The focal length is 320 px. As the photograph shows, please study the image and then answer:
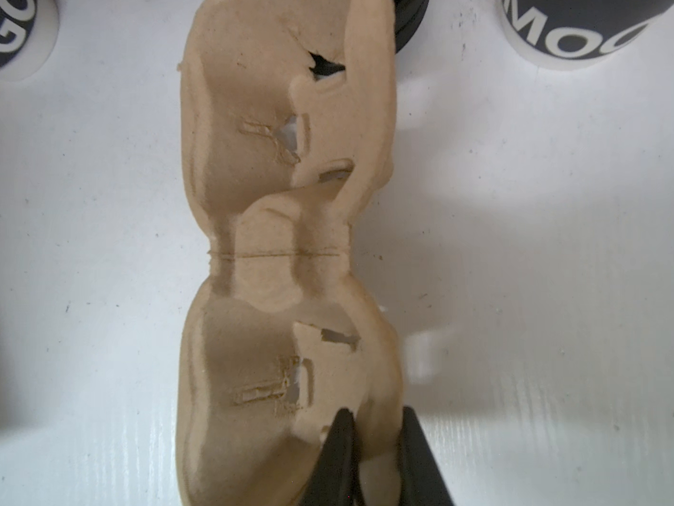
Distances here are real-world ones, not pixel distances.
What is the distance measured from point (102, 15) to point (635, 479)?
0.357 metres

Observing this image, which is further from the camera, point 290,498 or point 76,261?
point 76,261

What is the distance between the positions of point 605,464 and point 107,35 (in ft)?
1.097

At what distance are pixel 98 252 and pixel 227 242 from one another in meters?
0.125

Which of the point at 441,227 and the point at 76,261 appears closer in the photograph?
the point at 441,227

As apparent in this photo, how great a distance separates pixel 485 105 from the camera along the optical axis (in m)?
0.148

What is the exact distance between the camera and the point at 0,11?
0.189m

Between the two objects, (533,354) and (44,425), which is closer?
(533,354)

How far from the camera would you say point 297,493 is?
0.401ft

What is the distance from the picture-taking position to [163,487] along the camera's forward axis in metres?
0.175

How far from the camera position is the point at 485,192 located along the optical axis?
145mm

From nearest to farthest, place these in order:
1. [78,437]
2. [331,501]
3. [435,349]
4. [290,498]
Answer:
[331,501] → [290,498] → [435,349] → [78,437]

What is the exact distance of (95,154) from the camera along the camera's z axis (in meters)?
0.201

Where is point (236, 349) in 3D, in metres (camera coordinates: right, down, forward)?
(-0.035, 0.033, 0.122)

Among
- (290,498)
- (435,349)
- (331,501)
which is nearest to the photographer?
(331,501)

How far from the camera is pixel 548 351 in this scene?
13.5cm

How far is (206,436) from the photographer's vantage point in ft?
0.374

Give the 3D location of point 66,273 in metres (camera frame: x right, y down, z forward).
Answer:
(-0.151, 0.010, 0.199)

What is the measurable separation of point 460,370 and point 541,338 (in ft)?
0.125

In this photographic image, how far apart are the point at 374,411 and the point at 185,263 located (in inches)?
5.41

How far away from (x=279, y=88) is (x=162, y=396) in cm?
15.6

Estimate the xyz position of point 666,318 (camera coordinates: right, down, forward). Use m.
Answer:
(0.141, 0.026, 0.123)

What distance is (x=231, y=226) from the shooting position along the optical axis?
0.392 ft
